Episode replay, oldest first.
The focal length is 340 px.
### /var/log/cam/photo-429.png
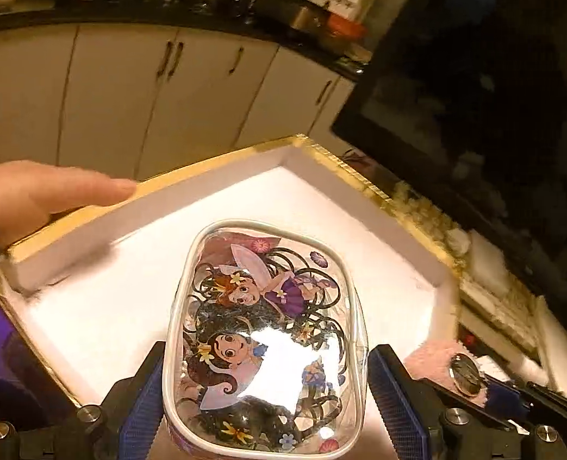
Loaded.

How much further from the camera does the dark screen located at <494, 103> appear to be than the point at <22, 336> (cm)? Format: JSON {"value_cm": 22.9}
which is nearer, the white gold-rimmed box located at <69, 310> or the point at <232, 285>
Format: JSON {"value": "point at <232, 285>"}
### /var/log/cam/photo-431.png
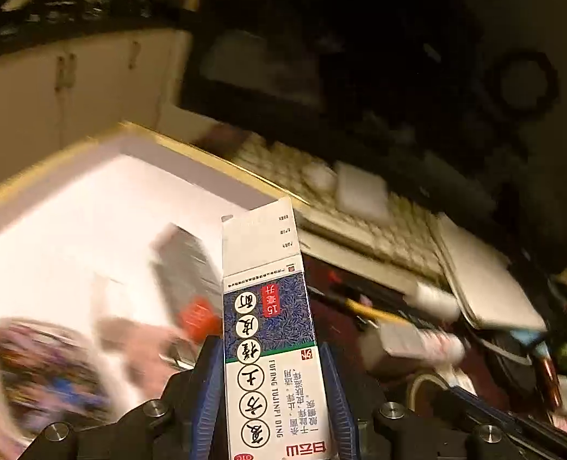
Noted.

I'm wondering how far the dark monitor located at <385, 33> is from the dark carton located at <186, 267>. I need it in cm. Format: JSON {"value_cm": 32.5}
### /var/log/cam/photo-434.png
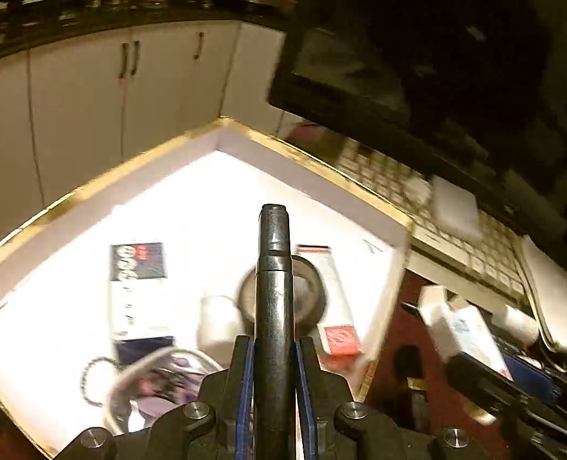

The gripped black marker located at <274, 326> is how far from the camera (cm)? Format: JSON {"value_cm": 11.4}
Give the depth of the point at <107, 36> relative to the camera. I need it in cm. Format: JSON {"value_cm": 77.5}
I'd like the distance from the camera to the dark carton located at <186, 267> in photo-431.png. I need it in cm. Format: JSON {"value_cm": 22.8}
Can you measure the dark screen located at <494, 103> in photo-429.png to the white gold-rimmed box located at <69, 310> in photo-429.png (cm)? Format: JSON {"value_cm": 45.3}
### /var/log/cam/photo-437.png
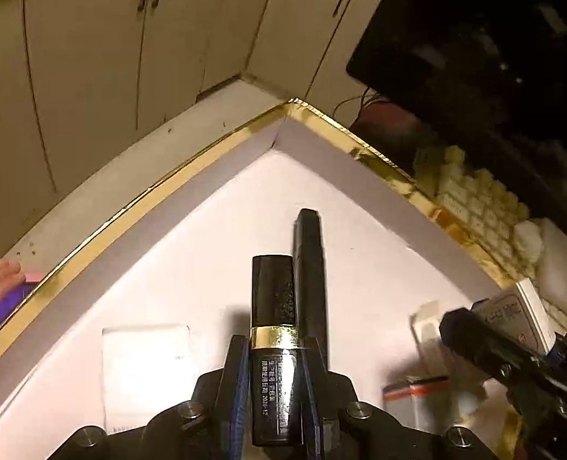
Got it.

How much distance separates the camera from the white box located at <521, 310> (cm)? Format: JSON {"value_cm": 12.2}
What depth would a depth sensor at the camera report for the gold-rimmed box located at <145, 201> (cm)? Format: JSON {"value_cm": 13.4}
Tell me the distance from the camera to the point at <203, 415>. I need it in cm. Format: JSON {"value_cm": 7.2}
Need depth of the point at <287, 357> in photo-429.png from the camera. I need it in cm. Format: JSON {"value_cm": 10.4}
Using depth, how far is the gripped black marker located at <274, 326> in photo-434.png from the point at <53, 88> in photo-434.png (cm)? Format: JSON {"value_cm": 94.6}
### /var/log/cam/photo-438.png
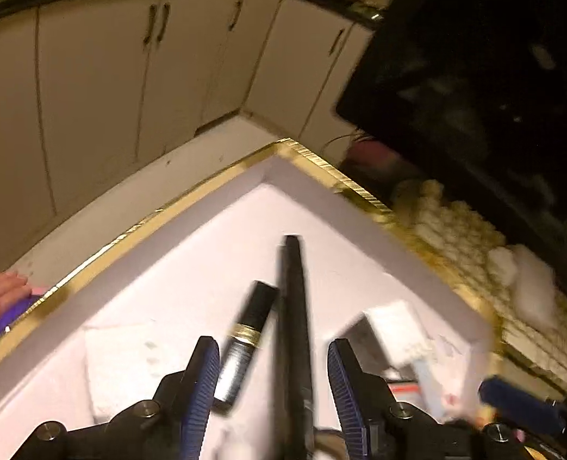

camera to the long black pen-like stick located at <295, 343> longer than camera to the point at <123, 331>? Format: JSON {"value": true}
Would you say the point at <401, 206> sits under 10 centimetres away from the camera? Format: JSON {"value": false}
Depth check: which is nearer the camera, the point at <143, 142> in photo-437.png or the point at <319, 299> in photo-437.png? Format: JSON {"value": "point at <319, 299> in photo-437.png"}
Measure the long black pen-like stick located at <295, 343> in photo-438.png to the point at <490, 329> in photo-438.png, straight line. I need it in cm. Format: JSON {"value_cm": 16.7}
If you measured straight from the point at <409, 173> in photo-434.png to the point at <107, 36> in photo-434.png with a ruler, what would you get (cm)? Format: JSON {"value_cm": 92.5}
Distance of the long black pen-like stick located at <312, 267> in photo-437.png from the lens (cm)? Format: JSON {"value_cm": 16.8}
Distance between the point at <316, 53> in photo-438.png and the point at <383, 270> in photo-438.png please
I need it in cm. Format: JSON {"value_cm": 137.3}
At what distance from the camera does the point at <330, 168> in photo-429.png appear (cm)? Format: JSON {"value_cm": 35.2}
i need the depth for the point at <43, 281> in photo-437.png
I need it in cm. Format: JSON {"value_cm": 9.8}
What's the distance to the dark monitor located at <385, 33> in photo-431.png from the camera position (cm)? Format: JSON {"value_cm": 32.2}
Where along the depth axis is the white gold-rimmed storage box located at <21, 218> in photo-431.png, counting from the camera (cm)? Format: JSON {"value_cm": 22.9}
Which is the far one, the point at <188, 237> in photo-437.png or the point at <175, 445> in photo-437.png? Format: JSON {"value": "point at <188, 237> in photo-437.png"}
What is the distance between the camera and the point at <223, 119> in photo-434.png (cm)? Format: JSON {"value_cm": 33.8}
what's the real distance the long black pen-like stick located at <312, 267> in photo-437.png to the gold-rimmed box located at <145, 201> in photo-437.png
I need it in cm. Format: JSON {"value_cm": 8.6}
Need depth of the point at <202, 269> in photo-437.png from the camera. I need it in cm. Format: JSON {"value_cm": 16.4}
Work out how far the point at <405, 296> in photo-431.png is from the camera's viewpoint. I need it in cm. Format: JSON {"value_cm": 35.6}
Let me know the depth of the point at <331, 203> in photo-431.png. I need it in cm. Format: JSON {"value_cm": 39.1}
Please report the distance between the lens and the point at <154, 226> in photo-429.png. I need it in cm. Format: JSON {"value_cm": 21.5}
